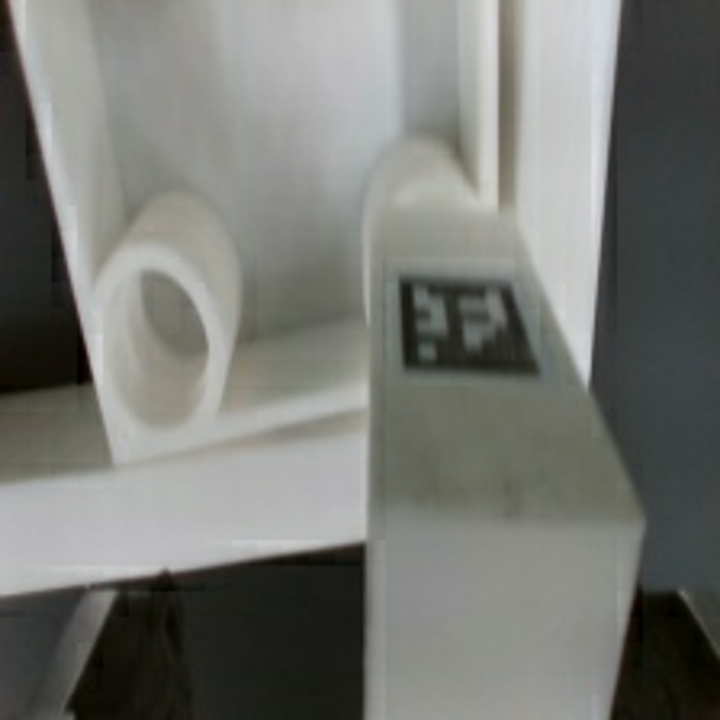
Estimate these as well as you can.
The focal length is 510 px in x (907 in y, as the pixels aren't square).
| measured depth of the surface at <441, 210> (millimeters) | 110 |
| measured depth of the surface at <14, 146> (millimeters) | 141 |
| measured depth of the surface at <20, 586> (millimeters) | 141 |
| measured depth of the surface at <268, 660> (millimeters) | 194 |
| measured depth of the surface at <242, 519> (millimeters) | 140 |
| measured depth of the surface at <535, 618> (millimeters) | 62 |
